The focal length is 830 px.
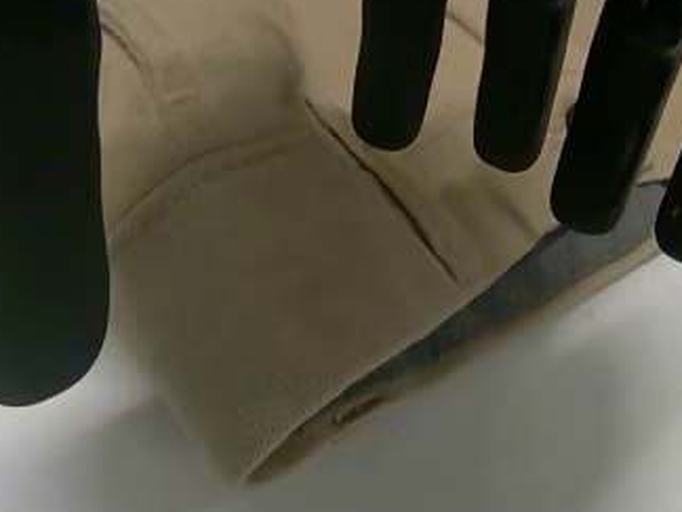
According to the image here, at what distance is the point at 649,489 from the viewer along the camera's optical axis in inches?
6.49

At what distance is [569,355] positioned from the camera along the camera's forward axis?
0.615ft

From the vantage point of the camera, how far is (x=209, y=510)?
14.2 centimetres

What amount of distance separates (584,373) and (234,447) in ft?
0.28

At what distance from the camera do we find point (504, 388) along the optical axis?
0.577 ft

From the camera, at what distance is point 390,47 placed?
0.15 meters

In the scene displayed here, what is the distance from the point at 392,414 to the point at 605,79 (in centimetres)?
7.6

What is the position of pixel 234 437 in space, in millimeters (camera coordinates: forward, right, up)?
(143, -18, -31)

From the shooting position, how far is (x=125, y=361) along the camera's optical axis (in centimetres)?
15.9

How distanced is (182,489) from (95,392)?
25 millimetres

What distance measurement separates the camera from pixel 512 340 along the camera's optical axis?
0.19m

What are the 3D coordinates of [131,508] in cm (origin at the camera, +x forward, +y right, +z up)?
(14.0, -3.5, -4.3)

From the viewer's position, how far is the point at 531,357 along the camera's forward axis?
0.604 ft

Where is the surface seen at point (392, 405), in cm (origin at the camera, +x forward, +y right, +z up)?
(16.6, 1.1, -3.0)

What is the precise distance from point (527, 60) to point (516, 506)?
0.270 ft

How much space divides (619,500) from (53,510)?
0.11 m

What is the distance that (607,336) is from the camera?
19.5 centimetres
